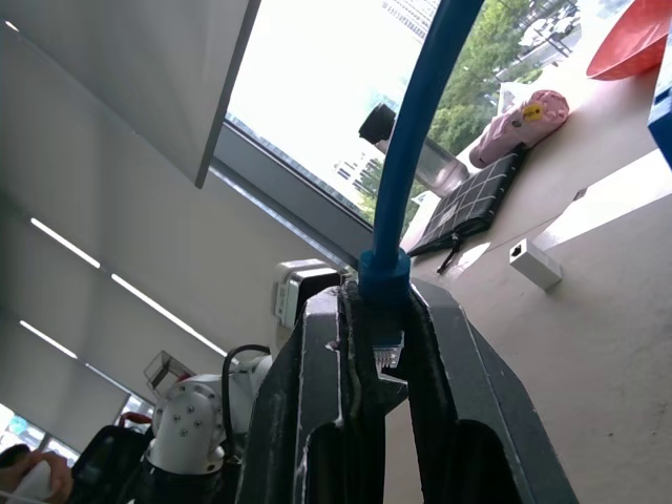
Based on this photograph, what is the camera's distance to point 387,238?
0.258 ft

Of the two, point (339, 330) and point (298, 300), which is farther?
point (298, 300)

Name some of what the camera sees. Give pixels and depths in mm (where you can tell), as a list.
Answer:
- checked pouch (473, 205): 517 mm
- white coupler (534, 264): 297 mm
- table (589, 348): 235 mm
- blue cable (414, 158)

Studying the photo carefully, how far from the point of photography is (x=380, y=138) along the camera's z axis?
70.6cm

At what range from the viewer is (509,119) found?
50.3 centimetres

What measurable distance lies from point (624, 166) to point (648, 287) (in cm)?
13.0

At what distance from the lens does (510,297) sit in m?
0.342

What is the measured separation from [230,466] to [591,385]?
0.816 ft

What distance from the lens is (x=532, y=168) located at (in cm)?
47.8

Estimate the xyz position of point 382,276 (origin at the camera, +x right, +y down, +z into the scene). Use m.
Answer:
(0.010, 0.005, 0.082)

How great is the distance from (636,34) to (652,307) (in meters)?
0.333

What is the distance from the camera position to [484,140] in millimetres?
571

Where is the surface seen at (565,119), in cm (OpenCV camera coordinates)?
(26.8, -15.1, 47.1)

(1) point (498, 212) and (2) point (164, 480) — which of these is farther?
(1) point (498, 212)

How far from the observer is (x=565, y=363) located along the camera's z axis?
24.3 cm

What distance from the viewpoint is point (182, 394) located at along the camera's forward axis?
1.006ft

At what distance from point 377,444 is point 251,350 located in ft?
0.924

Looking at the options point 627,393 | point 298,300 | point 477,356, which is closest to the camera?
point 477,356
